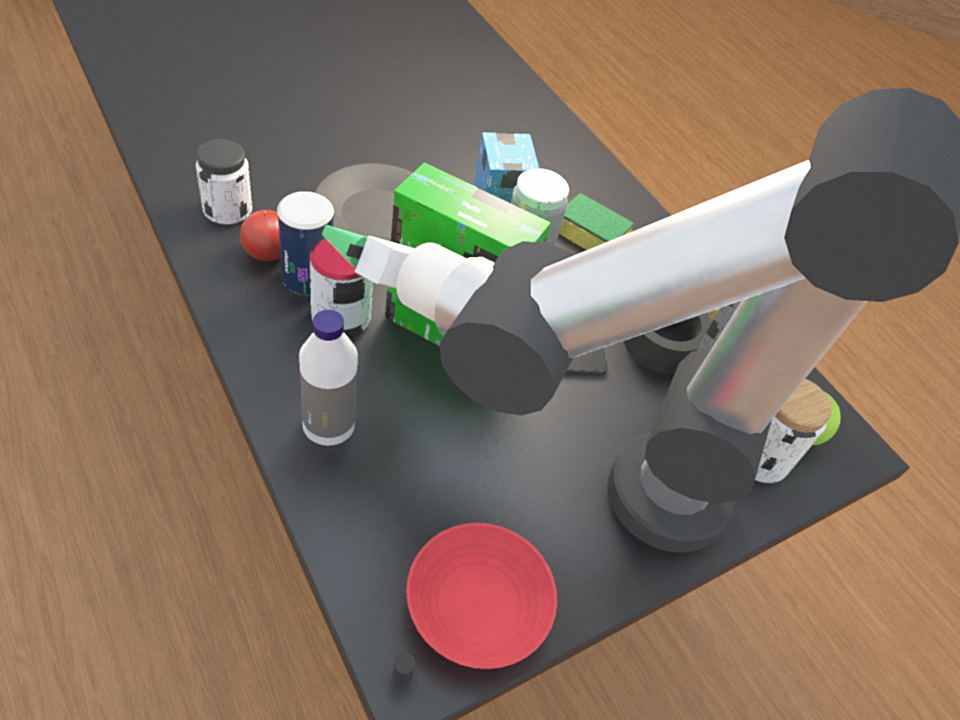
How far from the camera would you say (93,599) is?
1390mm

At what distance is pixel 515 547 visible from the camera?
84.1 cm

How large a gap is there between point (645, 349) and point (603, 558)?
0.29 m

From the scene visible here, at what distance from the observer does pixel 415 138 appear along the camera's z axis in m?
1.29

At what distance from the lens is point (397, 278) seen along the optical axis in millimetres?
773

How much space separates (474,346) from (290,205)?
16.00 inches

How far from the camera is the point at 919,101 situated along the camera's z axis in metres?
0.57

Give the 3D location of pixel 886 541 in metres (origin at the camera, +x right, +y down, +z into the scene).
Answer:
(0.846, 0.378, 1.691)

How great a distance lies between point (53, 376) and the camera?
5.440 feet

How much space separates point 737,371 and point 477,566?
334 mm

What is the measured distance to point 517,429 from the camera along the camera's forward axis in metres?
0.96

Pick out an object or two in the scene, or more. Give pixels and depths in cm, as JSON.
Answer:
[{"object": "sponge", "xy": [592, 223], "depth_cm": 116.1}]

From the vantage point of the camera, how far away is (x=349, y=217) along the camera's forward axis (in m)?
1.15

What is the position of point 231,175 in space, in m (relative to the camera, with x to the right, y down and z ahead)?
(-0.321, -0.238, 1.049)

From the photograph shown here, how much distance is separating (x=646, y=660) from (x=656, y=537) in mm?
694

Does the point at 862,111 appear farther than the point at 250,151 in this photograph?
No

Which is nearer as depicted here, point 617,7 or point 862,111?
point 862,111

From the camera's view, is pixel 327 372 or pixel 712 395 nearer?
pixel 712 395
